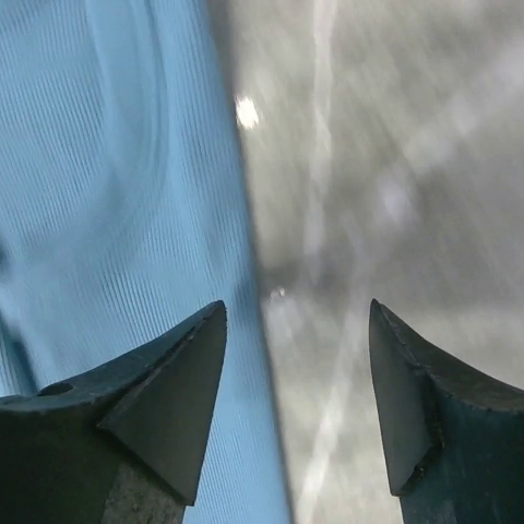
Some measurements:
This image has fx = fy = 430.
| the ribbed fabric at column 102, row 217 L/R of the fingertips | Left. |
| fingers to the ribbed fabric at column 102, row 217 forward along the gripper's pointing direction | 0.03 metres. |
